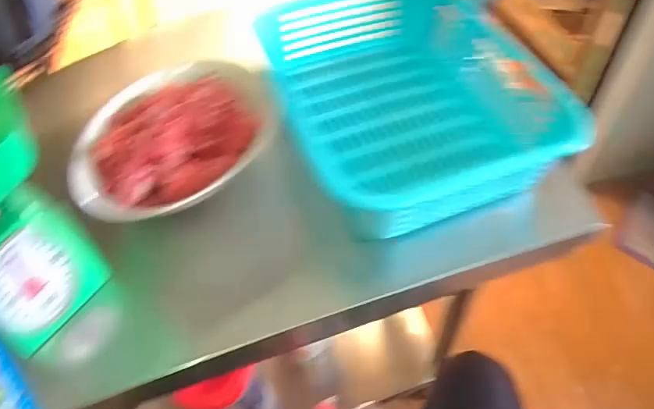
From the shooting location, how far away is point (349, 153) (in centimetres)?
52.4

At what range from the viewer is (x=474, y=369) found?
2.049 ft

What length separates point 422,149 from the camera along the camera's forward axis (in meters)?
0.513

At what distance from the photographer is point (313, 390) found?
1104 millimetres

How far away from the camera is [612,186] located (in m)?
1.389

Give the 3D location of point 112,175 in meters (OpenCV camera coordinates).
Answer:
(-0.214, -0.037, 0.442)

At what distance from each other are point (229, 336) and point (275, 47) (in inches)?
13.92

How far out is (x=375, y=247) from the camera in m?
0.482

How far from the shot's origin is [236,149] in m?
0.465

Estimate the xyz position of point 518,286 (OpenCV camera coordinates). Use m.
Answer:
(0.541, 0.227, 1.267)

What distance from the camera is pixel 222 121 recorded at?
0.485m

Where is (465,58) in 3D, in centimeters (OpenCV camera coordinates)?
(15.2, -17.8, 53.8)

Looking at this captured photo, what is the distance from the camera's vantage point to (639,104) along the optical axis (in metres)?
1.158
